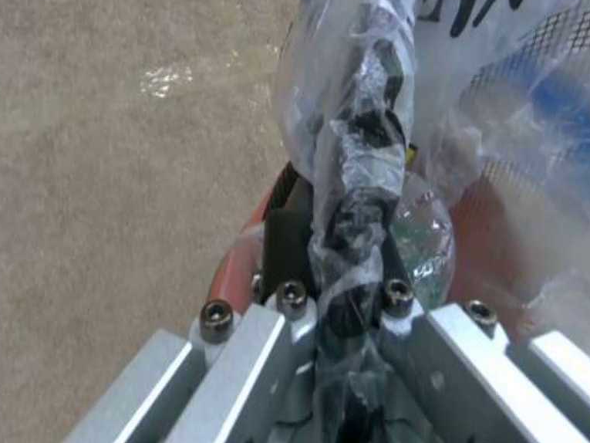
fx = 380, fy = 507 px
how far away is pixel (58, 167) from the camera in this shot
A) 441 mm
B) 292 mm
A)
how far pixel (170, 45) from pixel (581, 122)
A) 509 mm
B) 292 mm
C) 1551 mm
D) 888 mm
A)
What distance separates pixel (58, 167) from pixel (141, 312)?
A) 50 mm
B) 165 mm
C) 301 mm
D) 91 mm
B)
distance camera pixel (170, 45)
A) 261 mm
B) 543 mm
B)
